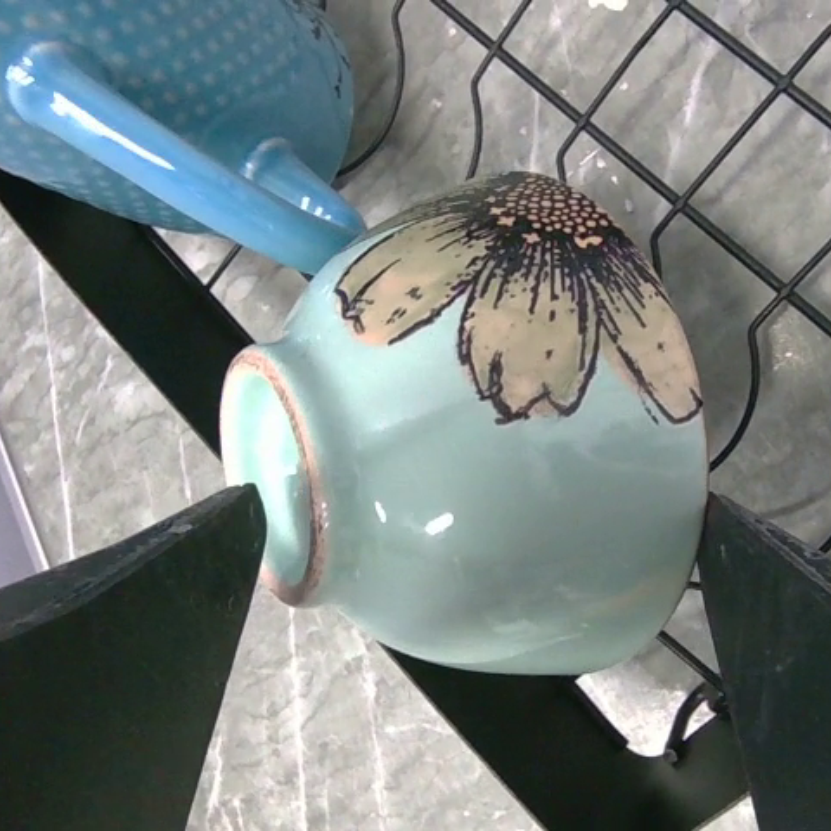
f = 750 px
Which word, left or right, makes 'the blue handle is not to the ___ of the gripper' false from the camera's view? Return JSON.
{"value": "left"}
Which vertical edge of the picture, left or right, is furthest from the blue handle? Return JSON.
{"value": "right"}
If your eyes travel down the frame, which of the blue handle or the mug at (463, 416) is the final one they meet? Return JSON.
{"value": "the mug"}
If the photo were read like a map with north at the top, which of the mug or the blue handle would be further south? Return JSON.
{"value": "the mug"}
